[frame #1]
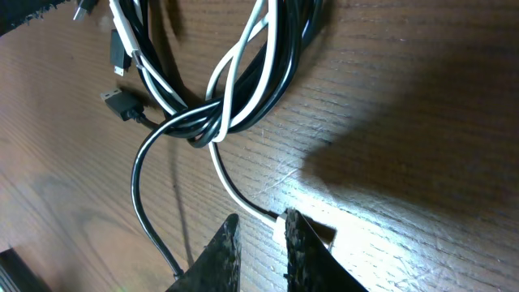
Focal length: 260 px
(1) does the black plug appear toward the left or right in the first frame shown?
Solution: left
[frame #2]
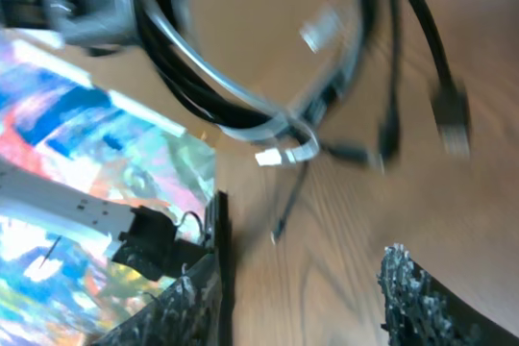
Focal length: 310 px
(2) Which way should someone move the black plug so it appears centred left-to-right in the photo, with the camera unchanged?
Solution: left
